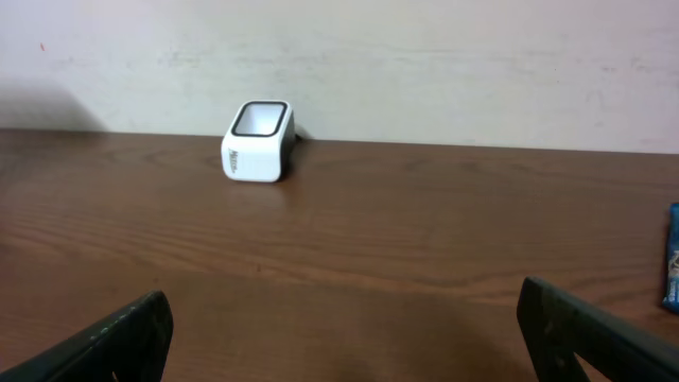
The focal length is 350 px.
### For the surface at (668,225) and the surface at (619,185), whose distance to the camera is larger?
surface at (619,185)

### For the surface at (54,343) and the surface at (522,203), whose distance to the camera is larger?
surface at (522,203)

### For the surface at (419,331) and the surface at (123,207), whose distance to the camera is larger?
surface at (123,207)

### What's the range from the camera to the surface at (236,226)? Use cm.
41.9

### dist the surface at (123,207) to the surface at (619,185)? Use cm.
67.8

